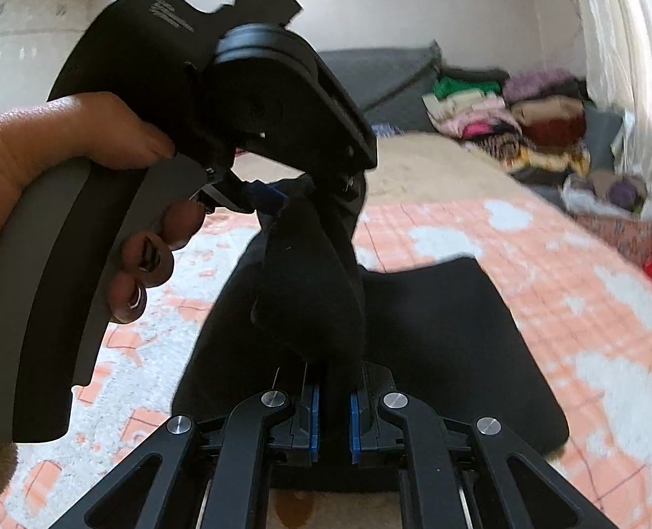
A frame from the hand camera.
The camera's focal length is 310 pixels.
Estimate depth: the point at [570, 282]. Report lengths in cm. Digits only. 26.8
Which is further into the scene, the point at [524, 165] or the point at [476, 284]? point at [524, 165]
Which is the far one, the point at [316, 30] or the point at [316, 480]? point at [316, 30]
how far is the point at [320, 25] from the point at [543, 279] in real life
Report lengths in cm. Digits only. 220.1
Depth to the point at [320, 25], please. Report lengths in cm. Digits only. 165.0
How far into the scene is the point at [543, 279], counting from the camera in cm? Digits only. 28.3
